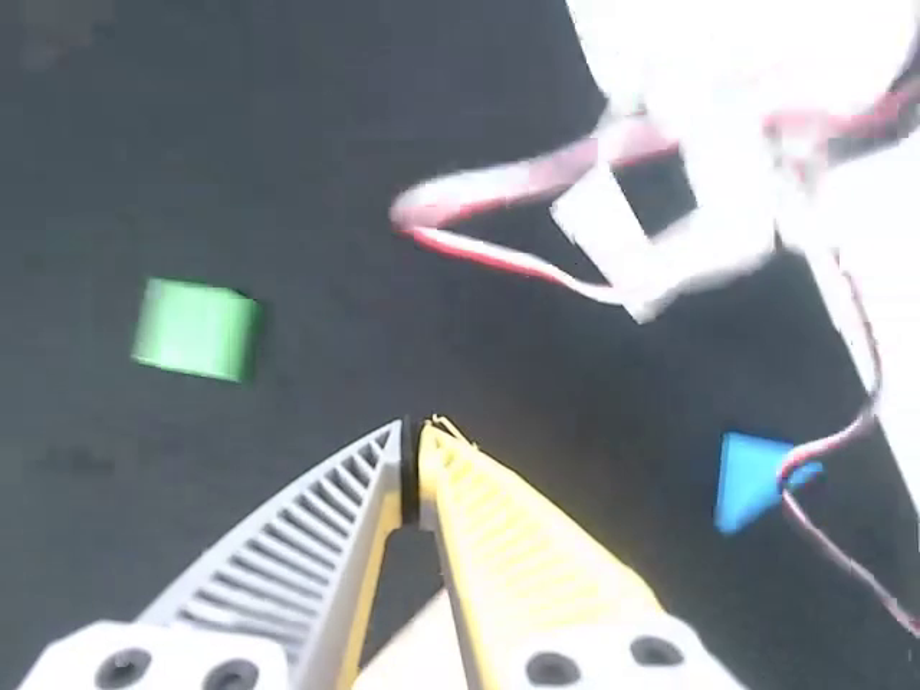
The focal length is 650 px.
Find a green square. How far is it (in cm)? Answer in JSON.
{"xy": [194, 331], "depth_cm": 26.8}
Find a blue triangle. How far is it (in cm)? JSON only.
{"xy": [746, 480], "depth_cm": 24.7}
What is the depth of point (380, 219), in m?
0.273
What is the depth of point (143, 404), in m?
0.270
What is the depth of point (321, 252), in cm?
27.3
